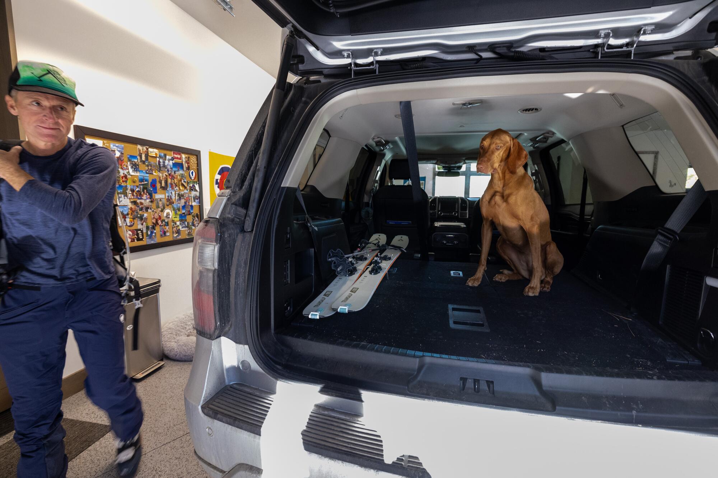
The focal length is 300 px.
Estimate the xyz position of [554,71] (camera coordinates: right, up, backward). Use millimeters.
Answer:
(842, 722, -1307)

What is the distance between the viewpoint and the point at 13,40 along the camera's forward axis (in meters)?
2.02

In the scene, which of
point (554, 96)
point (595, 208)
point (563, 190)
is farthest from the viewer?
point (563, 190)

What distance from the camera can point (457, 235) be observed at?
3900 mm

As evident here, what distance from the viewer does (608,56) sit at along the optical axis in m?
1.34

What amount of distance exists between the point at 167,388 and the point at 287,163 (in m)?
2.36

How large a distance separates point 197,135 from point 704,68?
14.0 feet

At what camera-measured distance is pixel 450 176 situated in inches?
212

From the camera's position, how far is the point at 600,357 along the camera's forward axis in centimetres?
131

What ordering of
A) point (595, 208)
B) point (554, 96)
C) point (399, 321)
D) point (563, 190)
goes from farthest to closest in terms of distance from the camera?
point (563, 190)
point (595, 208)
point (554, 96)
point (399, 321)

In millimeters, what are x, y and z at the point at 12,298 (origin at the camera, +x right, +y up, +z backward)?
(-1571, -271, -1373)

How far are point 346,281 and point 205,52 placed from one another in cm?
349

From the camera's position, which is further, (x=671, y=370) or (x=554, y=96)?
(x=554, y=96)

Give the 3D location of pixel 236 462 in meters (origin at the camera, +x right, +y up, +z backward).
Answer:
(-0.43, -0.79, -1.07)

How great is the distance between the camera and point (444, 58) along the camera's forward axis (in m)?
1.42

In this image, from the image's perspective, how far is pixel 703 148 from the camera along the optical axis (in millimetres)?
1206

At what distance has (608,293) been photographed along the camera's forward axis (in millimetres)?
2311

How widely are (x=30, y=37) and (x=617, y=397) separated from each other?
3946mm

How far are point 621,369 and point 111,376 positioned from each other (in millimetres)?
2317

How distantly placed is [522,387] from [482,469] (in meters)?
0.32

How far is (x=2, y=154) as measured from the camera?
1286 millimetres

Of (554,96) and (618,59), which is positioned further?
(554,96)
